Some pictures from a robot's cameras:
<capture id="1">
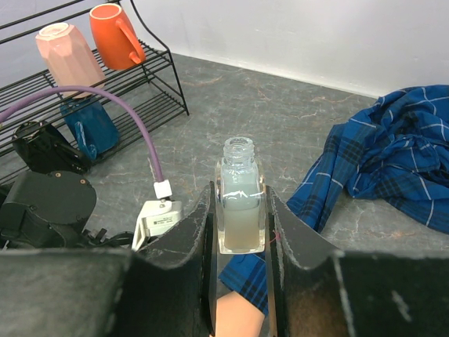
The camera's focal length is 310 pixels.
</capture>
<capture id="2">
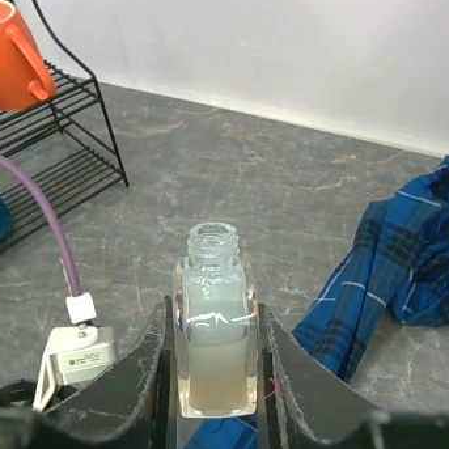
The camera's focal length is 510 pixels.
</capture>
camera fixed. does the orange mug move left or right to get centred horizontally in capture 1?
right
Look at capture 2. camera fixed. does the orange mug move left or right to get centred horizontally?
right
